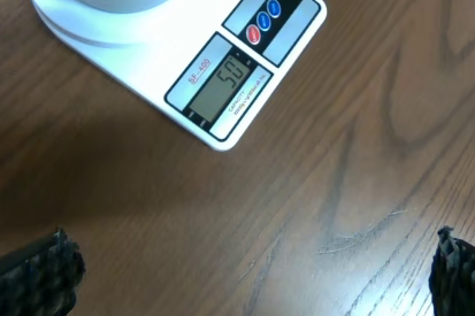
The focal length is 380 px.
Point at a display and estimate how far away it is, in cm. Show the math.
Pixel: (229, 76)
Edges: (199, 114), (241, 62)
Apparent span = sqrt((241 - 199)**2 + (114 - 62)**2) = 67 px
True span ~ 5.1 cm
Distance = focal length * true span / apparent span = 380 * 5.1 / 67 = 28.9 cm
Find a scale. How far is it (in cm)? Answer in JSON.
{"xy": [201, 52], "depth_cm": 28.0}
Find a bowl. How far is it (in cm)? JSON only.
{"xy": [104, 0], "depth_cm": 22.8}
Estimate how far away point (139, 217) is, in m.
0.269
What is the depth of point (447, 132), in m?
0.312
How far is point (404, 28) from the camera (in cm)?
33.0
